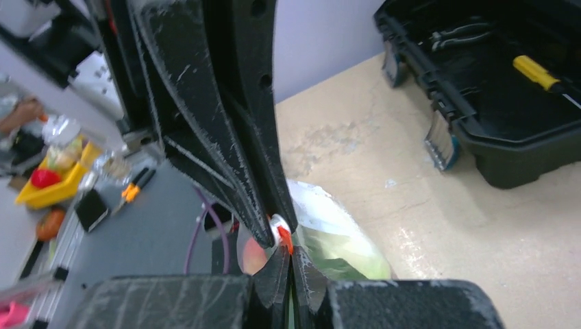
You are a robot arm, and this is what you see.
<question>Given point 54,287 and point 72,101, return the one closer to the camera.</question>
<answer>Point 54,287</answer>
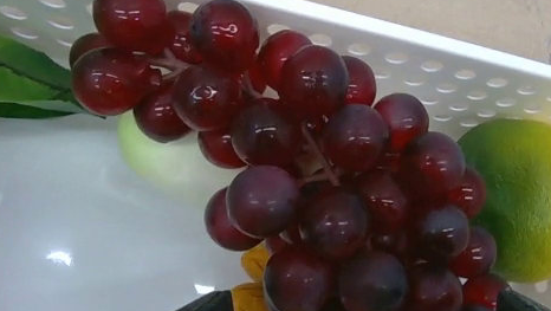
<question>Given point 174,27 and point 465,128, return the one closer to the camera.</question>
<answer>Point 174,27</answer>
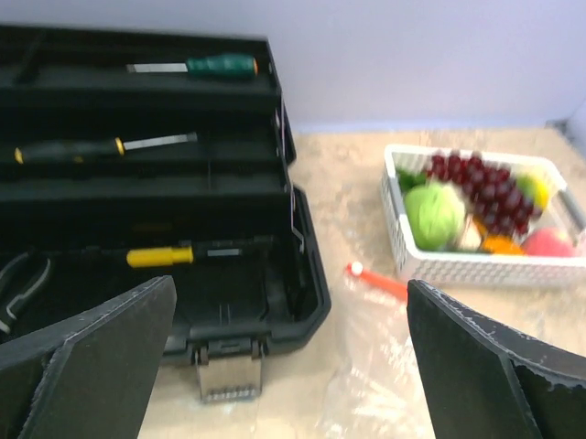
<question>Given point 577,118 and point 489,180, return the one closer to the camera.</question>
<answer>Point 489,180</answer>
